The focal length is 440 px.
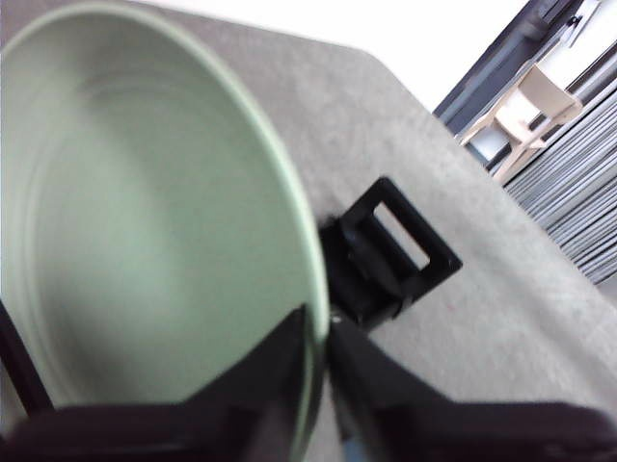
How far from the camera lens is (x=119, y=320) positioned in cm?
18.5

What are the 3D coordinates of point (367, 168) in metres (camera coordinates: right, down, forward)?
(0.073, -0.088, 0.612)

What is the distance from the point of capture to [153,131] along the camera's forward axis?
0.553 ft

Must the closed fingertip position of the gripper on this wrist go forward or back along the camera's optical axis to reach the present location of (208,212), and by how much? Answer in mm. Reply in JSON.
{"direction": "forward", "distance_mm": 31}

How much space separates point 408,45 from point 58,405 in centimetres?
109.0

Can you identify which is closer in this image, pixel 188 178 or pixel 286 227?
pixel 286 227

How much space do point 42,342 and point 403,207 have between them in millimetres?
319

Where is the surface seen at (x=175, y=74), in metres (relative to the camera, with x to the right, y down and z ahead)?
(-0.049, -0.055, 0.153)

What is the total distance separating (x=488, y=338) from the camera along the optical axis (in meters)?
0.51

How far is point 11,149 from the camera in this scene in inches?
7.40

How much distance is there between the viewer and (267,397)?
0.08 m

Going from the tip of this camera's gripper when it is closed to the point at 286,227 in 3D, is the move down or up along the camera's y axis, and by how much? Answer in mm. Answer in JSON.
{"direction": "up", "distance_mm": 28}

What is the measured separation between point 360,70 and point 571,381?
636 mm

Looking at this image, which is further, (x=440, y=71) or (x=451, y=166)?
(x=440, y=71)

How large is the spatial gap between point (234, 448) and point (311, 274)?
7.1 cm

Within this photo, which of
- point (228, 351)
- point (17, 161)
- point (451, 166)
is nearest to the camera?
point (228, 351)

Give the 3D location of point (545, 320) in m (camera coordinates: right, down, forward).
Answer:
(0.326, 0.126, 0.625)

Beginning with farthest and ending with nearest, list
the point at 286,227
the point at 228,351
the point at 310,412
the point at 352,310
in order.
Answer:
the point at 352,310 → the point at 228,351 → the point at 286,227 → the point at 310,412

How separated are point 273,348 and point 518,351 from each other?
1.670 feet

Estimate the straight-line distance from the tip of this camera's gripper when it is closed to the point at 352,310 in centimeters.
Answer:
26.5

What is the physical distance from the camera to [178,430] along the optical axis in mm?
54

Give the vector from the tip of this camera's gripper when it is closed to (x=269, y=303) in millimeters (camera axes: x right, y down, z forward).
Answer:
(-16, -2, 19)

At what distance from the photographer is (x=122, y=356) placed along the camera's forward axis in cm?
18.4

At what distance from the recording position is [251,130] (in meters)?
0.14

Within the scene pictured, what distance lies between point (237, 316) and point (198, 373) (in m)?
0.03

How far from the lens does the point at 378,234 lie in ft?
1.46
